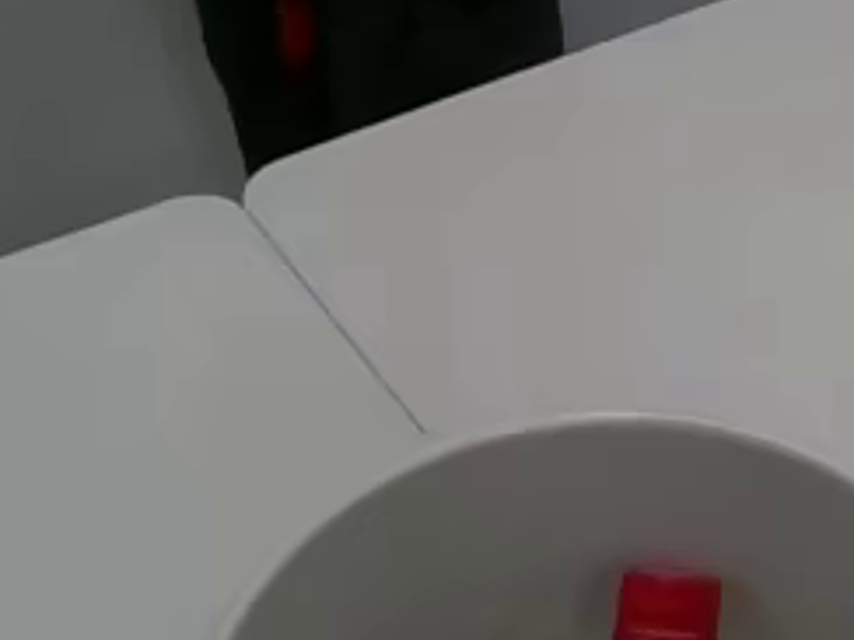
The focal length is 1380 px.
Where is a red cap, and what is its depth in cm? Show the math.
Pixel: (652, 610)
Edges: (617, 615), (719, 615)
Span in the image = 719 - 617 = 102 px
Actual span ≈ 3.0 cm
Distance = focal length × actual span / span in the image = 1380 × 3.0 / 102 = 40.6 cm
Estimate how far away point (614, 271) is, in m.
0.796
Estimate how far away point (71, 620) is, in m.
0.634
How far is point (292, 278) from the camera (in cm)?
80.1
